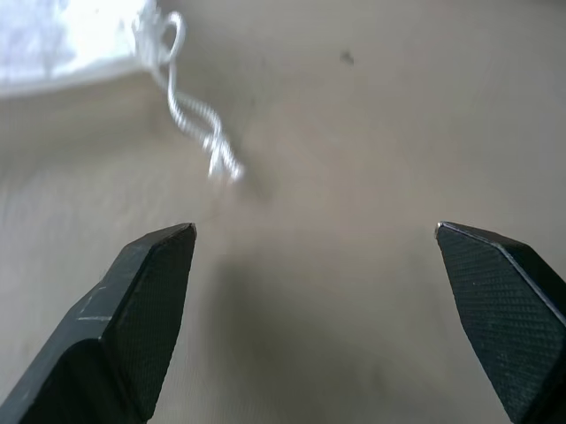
Which is closest to the camera between the point at (452, 286) and the point at (373, 193)?
the point at (452, 286)

Straight-line distance, the point at (82, 237) to the point at (389, 324), in centimetres?
9.2 centimetres

which of the point at (82, 237) and the point at (154, 257) does the camera see from farther away
the point at (82, 237)

i need the depth for the point at (329, 291)
[centimetres]
10.0 centimetres

Say how far the point at (154, 257) is from the point at (329, 291). [centimetres]
5.0 centimetres

When you look at this picture and think about how far things are from the camera, which would you say is nearer, the point at (277, 127) or the point at (389, 324)?
the point at (389, 324)

